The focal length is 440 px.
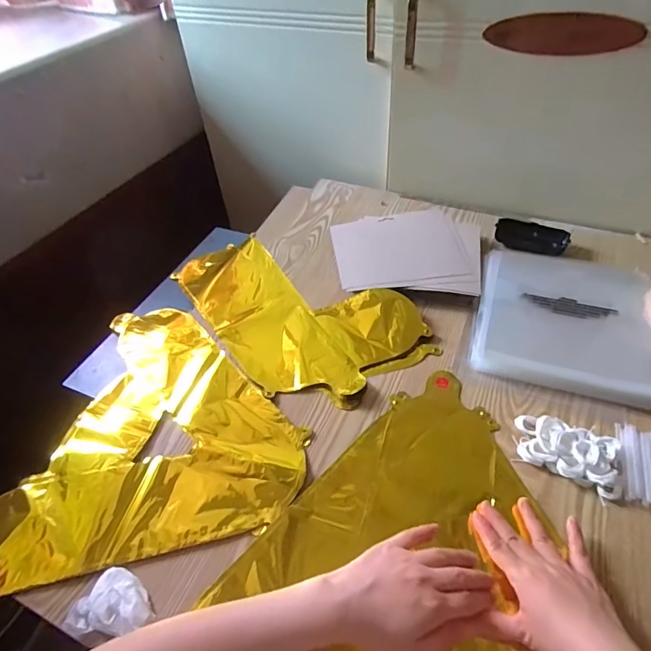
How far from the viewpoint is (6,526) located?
1.529 feet

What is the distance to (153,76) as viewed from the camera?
1.061m

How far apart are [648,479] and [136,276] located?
110.7 cm

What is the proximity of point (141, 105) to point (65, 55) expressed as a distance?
0.228 m

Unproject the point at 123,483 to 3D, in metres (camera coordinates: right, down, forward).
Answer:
(-0.230, 0.180, 0.490)

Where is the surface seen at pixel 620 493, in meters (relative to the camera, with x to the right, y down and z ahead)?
(0.300, 0.171, 0.452)

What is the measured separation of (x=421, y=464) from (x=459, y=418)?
0.253 feet

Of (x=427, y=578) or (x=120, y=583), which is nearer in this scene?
(x=427, y=578)

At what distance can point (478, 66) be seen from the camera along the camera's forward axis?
0.750 meters

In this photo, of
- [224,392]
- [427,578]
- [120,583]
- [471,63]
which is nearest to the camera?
[427,578]

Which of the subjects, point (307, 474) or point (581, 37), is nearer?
point (307, 474)

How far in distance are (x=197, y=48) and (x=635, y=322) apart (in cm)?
97.9

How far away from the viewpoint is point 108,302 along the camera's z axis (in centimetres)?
107.7

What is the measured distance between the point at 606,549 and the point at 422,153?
0.681 m

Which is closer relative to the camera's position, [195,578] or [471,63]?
[195,578]

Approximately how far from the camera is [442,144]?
0.824 meters

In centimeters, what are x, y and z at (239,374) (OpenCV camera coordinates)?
(-11.4, 6.5, 57.3)

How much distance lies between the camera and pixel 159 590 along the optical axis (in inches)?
16.37

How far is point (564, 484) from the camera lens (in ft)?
1.531

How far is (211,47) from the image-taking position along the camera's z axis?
0.970 m

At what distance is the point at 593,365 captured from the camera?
54.2 cm

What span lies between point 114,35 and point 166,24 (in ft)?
0.495

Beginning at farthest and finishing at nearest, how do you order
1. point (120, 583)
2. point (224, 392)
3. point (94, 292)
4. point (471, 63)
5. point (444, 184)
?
point (94, 292) > point (444, 184) > point (471, 63) > point (224, 392) > point (120, 583)
